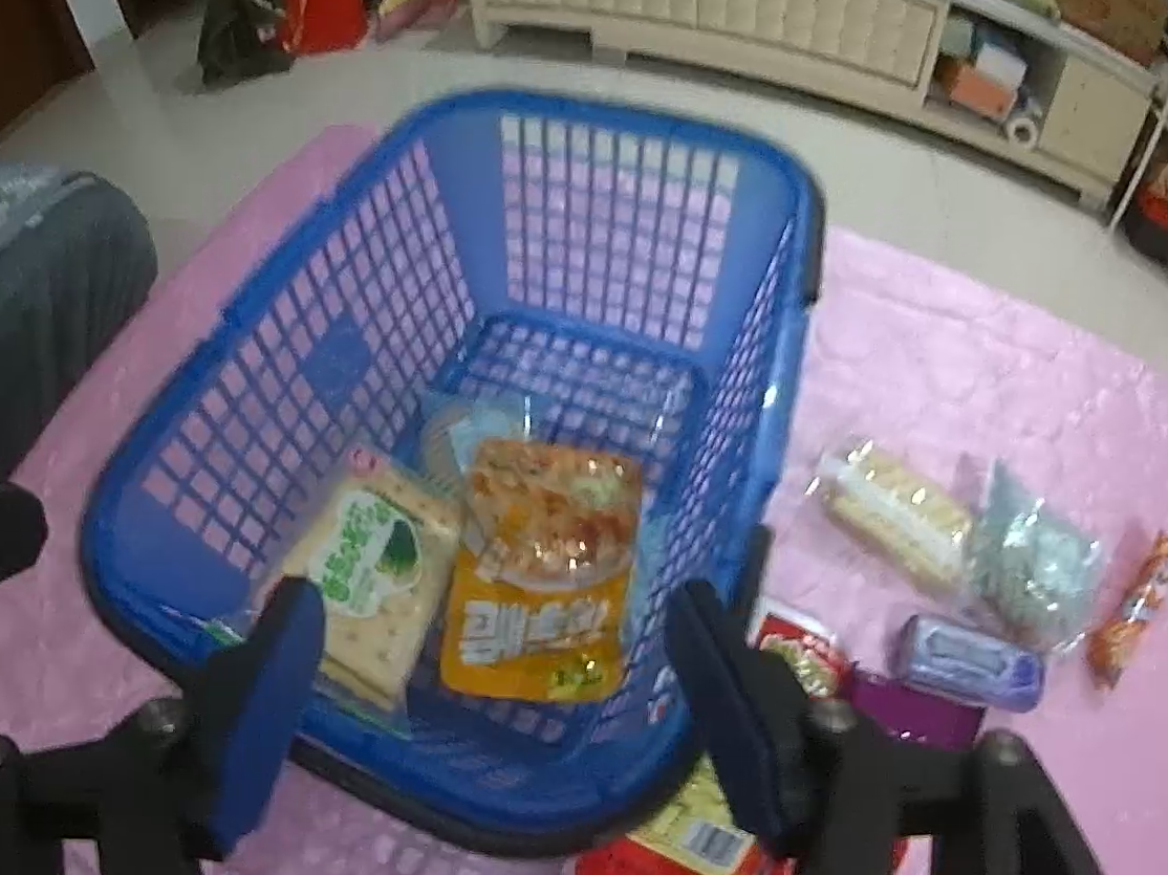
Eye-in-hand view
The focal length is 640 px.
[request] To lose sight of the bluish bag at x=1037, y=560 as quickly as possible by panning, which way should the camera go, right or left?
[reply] left
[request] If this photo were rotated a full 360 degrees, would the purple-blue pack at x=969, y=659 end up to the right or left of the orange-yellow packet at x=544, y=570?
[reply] right
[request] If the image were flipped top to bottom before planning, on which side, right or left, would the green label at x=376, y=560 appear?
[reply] left
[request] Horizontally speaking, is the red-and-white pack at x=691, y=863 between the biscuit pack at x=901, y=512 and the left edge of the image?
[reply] yes
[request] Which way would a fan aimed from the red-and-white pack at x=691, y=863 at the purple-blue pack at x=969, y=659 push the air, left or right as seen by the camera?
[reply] right
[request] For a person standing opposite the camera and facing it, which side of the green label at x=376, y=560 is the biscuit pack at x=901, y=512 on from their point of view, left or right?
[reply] left
